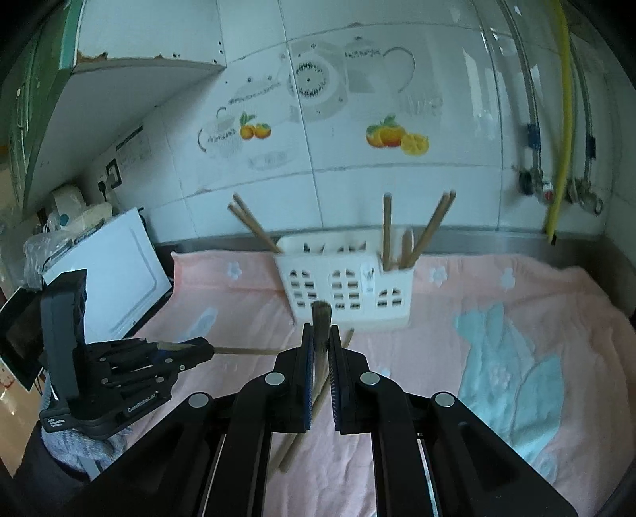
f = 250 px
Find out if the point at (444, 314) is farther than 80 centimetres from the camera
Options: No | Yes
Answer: No
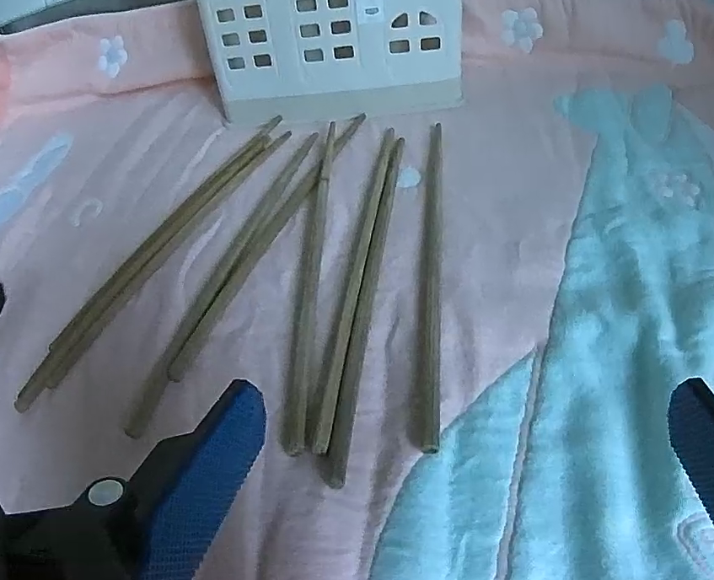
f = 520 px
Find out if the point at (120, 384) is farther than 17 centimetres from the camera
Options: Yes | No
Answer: Yes
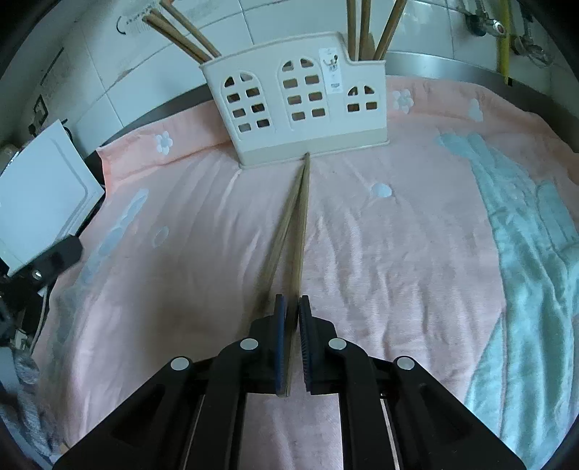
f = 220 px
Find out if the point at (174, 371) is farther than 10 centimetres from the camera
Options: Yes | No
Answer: No
